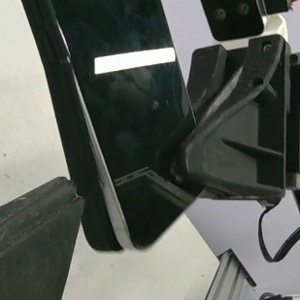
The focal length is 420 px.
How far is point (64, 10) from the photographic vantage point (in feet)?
0.481

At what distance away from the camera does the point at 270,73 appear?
0.235m

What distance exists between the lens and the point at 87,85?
0.154 m

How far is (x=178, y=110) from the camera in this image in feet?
0.633

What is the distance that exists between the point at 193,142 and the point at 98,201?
0.174 feet

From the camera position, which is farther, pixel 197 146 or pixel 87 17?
pixel 197 146

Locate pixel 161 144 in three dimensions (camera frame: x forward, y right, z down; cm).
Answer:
(18.4, 0.6, -0.3)

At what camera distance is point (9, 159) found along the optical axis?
1.723ft

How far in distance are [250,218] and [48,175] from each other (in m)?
0.425

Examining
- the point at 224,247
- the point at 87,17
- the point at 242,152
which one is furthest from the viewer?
the point at 224,247

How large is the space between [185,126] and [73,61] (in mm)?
68

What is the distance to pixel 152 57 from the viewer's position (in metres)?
0.179

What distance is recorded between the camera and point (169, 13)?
0.783 metres

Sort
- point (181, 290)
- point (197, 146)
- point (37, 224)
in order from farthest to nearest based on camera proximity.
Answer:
point (181, 290), point (197, 146), point (37, 224)

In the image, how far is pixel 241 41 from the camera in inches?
11.57

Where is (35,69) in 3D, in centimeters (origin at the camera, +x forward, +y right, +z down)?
(68.0, -17.6, -12.6)

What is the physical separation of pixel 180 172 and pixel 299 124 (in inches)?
4.09

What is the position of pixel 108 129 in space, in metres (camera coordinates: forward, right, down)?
(0.161, -0.015, -0.008)

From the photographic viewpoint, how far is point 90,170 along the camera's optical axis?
0.160 m

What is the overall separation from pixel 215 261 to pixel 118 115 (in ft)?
2.200

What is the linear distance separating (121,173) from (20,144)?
418mm

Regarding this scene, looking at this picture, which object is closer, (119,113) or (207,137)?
(119,113)

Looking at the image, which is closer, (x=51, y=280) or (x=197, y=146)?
(x=51, y=280)
